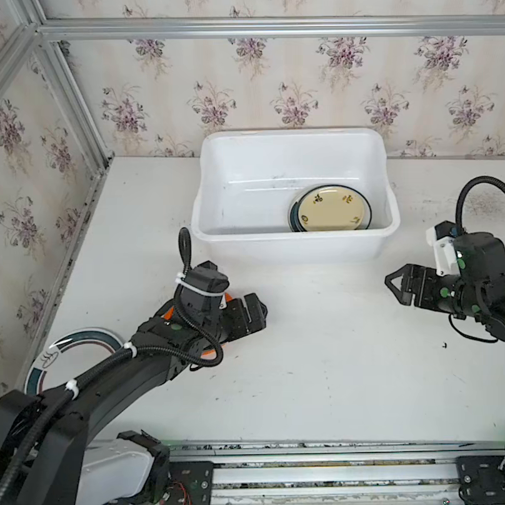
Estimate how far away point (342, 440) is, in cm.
79.7
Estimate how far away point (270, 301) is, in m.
0.977
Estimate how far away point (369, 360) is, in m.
0.891
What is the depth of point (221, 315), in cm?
76.9
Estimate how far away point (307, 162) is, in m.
1.180
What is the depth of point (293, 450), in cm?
80.5
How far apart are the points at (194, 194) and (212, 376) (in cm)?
36.5
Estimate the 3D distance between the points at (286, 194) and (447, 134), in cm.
47.8
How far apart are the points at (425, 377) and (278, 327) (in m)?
0.301
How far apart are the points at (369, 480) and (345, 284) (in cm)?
36.8
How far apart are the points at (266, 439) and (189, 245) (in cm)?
37.3
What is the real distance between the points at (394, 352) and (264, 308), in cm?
26.8
